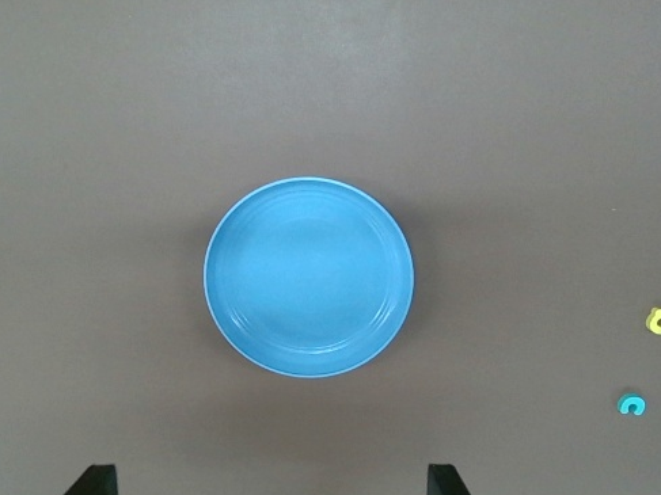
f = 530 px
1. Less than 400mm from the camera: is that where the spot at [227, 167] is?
No
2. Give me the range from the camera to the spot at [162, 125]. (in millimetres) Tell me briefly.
Somewhere near 483mm.
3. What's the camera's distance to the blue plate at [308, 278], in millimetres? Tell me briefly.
Roughly 515mm.
